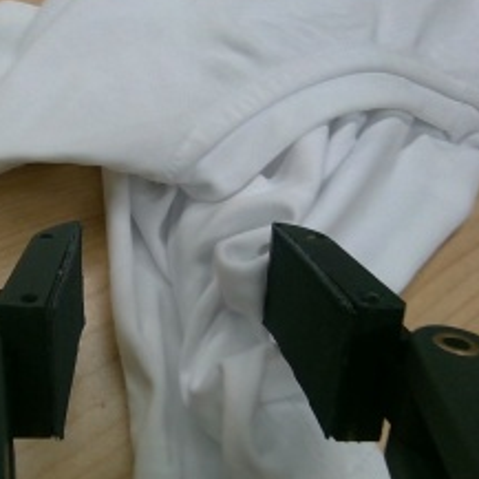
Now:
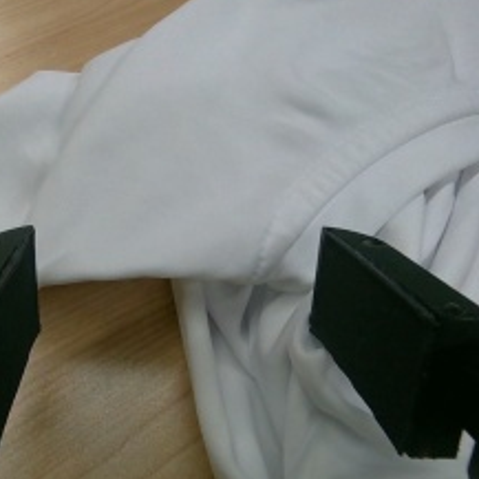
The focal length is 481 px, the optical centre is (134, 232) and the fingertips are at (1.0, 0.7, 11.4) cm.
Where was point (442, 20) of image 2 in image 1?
out of view
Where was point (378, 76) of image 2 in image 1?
[308, 31]
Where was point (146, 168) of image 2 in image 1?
[86, 78]
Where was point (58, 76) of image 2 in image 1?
[20, 6]
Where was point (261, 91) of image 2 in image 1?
[200, 30]
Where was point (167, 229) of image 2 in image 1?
[98, 126]
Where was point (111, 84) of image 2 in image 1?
[67, 13]
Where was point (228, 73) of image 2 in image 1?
[170, 9]
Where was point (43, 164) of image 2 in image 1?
out of view
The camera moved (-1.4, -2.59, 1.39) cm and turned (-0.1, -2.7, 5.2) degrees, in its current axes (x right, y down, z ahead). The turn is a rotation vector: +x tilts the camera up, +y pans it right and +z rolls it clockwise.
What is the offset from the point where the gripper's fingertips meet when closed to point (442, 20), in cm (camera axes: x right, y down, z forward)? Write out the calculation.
Same point in image 1: out of view, so can't triangulate
Depth by eye ≈ 16.7 cm
Right of the camera = (x - centre x) · depth / focal length = (442 - 134) · 16.7 / 481 = 10.7 cm
Down from the camera = (y - centre y) · depth / focal length = (20 - 232) · 16.7 / 481 = -7.4 cm
From the fingertips = (right, down, depth) - fingertips = (10.7, -7.4, 16.7) - (1.0, 0.7, 11.4) = (9.7, -8.1, 5.3) cm
Between the fingers? no
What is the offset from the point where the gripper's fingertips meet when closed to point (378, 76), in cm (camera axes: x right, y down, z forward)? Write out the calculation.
Same point in image 1: (308, 31)
Lens distortion: small
Corrected for the turn = (308, 31) rotated by (0.1, 2.7, -5.2) degrees = (315, 10)
Disparity in y = 10 - 76 = -66 px
Pixels from centre = 10 - 232 = -222 px
Depth = (focal length · move down - pixels from centre · move ahead) / disparity = (481 · (-2.59) - (-222) · 1.39) / (-66) = (-1245.79 - (-308.58)) / (-66) = -937.21 / (-66) = 14.2 cm
Right of the camera = (x - centre x) · depth / focal length = (378 - 134) · 14.2 / 481 = 7.2 cm
Down from the camera = (y - centre y) · depth / focal length = (76 - 232) · 14.2 / 481 = -4.6 cm
From the fingertips = (right, down, depth) - fingertips = (7.2, -4.6, 14.2) - (1.0, 0.7, 11.4) = (6.2, -5.3, 2.8) cm
Between the fingers? no
